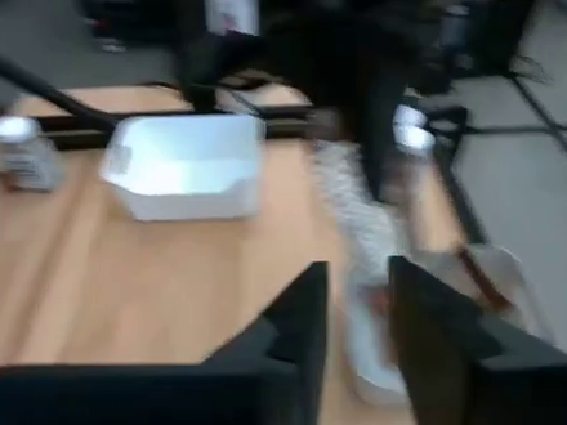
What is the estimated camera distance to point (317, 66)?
0.611 feet

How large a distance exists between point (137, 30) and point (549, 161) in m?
2.378

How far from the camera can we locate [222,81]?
23.6cm

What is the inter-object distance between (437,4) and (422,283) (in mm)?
132

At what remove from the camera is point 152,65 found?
240.4 centimetres

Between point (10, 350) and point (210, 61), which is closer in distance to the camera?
point (210, 61)

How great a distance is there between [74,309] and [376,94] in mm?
465

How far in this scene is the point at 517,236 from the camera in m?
1.561

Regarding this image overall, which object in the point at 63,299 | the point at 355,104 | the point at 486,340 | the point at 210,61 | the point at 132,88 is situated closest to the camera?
the point at 486,340

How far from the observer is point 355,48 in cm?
17.4

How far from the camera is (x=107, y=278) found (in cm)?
53.4

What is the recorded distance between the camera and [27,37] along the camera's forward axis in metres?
2.666

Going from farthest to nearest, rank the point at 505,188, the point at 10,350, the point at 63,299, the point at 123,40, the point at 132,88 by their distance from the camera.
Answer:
the point at 123,40 → the point at 505,188 → the point at 132,88 → the point at 63,299 → the point at 10,350

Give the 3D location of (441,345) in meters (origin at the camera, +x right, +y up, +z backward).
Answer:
(0.027, -0.022, -0.069)

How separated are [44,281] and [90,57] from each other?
7.656 ft

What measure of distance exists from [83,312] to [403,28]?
1.570ft

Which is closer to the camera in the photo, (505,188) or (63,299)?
(63,299)

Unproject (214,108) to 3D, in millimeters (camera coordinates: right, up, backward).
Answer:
(-108, 165, -673)

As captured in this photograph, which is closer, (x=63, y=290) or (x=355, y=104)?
(x=355, y=104)

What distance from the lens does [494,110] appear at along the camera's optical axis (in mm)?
2121

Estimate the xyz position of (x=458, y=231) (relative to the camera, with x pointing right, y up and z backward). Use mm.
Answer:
(240, -26, -555)

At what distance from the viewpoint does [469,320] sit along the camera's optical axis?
7.1cm

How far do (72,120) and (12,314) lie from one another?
13.85 inches
